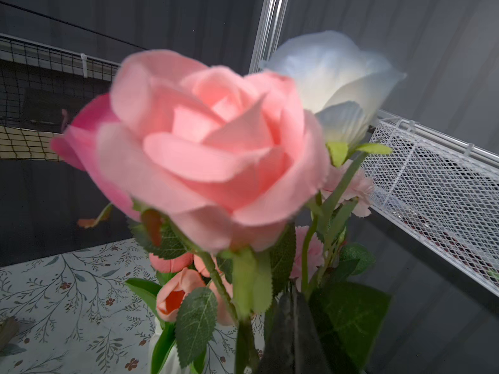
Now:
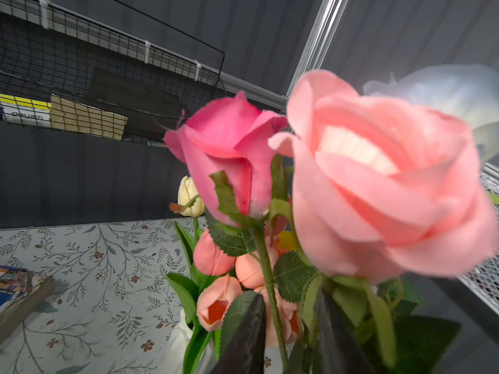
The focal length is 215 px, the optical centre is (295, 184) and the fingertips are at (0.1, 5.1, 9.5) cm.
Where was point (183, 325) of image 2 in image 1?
[158, 331]
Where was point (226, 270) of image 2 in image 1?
[184, 264]
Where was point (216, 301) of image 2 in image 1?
[171, 292]
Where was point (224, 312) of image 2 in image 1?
[181, 301]
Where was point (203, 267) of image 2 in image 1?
[158, 264]
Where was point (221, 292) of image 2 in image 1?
[176, 283]
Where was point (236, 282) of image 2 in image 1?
[194, 273]
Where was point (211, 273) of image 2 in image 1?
[170, 270]
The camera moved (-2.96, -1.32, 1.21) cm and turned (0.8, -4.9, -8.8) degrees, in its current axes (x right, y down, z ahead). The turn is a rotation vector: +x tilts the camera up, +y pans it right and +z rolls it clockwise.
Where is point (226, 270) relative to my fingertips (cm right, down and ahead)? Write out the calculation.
Match in image 1: (184, 264)
Lens distortion: small
Without the rotation = (184, 264) rotated by (-0.8, 4.9, 8.8) degrees = (195, 248)
Shift in x = 195 - 226 = -31 px
Pixels from centre = 195 - 295 = -100 px
Depth = (focal length × move right - pixels from centre × move ahead) / shift = (215 × (-2.96) - (-100) × 1.21) / (-31) = (-636.4 - (-121)) / (-31) = -515.4 / (-31) = 16.6 cm
Right of the camera ≈ -5.4 cm
Down from the camera ≈ 6.2 cm
From the fingertips = (right, down, depth) - fingertips = (-5.4, 6.2, 16.6) - (0.1, 5.1, 9.5) = (-5.5, 1.1, 7.1) cm
If I closed now, would that point be between the fingertips? no
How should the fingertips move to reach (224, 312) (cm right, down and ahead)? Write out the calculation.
Match in image 1: (181, 301)
Lens distortion: small
Without the rotation = (181, 301) rotated by (-0.8, 4.9, 8.8) degrees = (187, 283)
Shift in x = 187 - 224 = -37 px
Pixels from centre = 187 - 295 = -108 px
Depth = (focal length × move right - pixels from centre × move ahead) / shift = (215 × (-2.96) - (-108) × 1.21) / (-37) = (-636.4 - (-130.68)) / (-37) = -505.72 / (-37) = 13.7 cm
Right of the camera ≈ -4.5 cm
Down from the camera ≈ 7.7 cm
From the fingertips = (right, down, depth) - fingertips = (-4.5, 7.7, 13.7) - (0.1, 5.1, 9.5) = (-4.6, 2.6, 4.2) cm
If I closed now, would that point be between the fingertips? no
